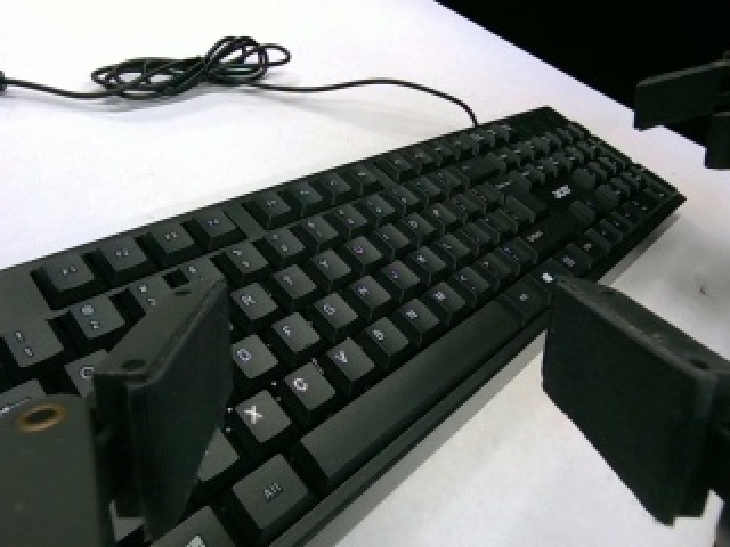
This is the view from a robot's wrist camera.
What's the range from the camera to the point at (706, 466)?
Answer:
Around 7 cm.
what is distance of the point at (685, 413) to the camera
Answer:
Around 7 cm.
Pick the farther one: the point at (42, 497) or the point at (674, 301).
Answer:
The point at (674, 301).
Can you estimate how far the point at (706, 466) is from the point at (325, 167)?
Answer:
Around 25 cm.
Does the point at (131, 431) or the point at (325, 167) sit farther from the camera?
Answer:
The point at (325, 167).
